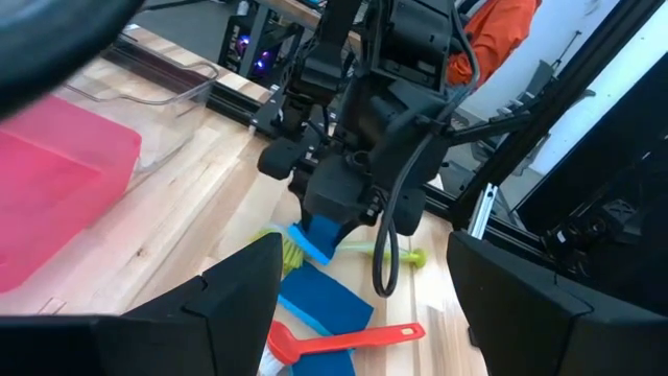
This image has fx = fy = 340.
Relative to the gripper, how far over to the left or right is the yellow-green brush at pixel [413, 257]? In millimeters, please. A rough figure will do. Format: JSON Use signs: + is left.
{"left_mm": -102}
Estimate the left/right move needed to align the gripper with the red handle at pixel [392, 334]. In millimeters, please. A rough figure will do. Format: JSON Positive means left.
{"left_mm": -50}
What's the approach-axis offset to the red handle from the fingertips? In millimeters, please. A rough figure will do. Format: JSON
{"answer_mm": 192}
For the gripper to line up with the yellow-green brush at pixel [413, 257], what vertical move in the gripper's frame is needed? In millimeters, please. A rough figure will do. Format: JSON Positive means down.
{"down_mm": 205}
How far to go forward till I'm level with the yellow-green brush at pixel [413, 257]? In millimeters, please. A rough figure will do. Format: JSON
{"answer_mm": 337}
